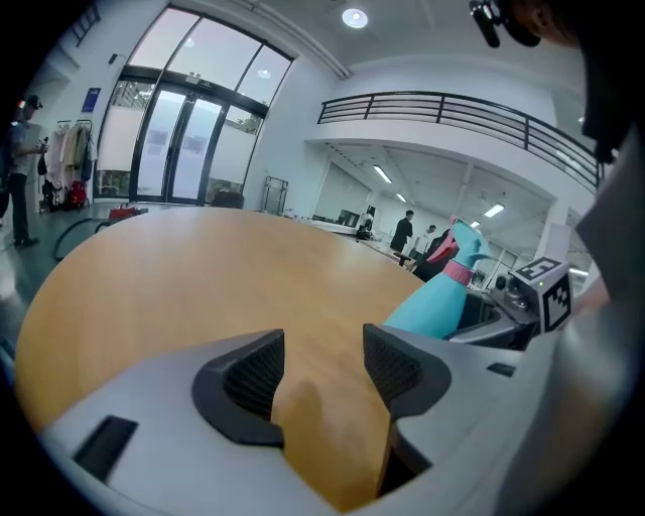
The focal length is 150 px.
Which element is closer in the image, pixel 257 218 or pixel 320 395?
pixel 320 395

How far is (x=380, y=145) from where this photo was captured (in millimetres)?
2709

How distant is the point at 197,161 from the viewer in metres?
2.27

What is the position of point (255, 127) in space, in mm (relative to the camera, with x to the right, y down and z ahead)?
(-1541, -2920, 2698)

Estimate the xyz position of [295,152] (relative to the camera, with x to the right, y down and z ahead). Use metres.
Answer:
(-0.697, -2.623, 3.431)

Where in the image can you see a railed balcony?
(454, 105)

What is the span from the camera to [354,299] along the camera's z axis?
26.9 centimetres

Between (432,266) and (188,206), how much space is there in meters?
4.33

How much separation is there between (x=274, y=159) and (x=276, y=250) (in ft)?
12.51

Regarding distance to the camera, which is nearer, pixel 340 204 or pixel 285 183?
pixel 285 183

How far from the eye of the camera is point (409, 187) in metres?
4.45

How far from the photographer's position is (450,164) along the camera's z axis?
2099 millimetres

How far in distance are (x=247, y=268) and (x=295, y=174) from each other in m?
4.18

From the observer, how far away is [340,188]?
5.27 metres

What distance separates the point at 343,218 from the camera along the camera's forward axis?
6136mm

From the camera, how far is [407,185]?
4.37 m

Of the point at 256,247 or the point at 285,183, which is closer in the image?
the point at 256,247

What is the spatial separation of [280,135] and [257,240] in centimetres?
390.4
